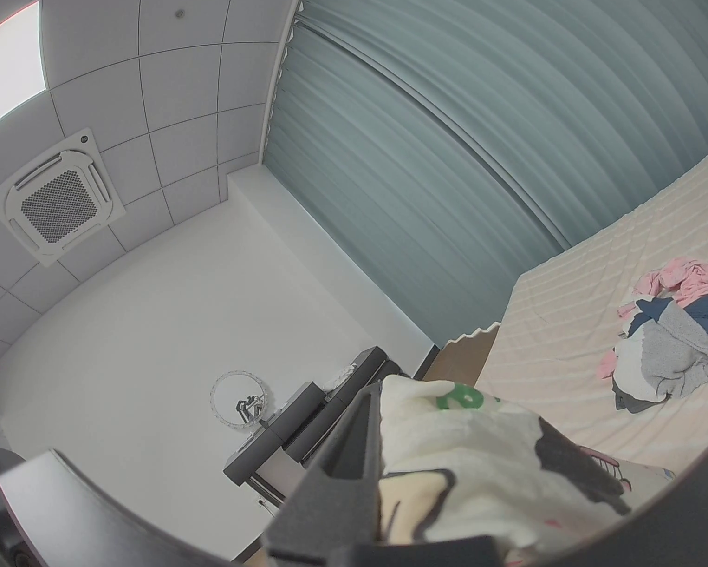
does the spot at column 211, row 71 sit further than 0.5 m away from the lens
yes
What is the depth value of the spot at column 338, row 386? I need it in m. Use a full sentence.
The z-distance from the camera to the spot at column 338, row 386 is 2.04 m.
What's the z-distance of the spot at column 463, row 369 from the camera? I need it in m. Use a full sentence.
The camera is separated from the spot at column 463, row 369 by 1.78 m.
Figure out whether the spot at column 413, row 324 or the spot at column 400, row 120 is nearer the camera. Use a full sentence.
Between the spot at column 413, row 324 and the spot at column 400, row 120, the nearer to the camera turns out to be the spot at column 400, row 120.
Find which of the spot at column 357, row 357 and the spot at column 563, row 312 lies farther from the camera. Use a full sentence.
Between the spot at column 357, row 357 and the spot at column 563, row 312, the object deeper in the scene is the spot at column 357, row 357.
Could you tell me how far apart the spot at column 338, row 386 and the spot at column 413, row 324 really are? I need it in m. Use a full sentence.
The spot at column 338, row 386 and the spot at column 413, row 324 are 0.98 m apart.
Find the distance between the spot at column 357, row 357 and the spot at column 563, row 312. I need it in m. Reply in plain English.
Straight-line distance, the spot at column 357, row 357 to the spot at column 563, row 312: 1.92 m.
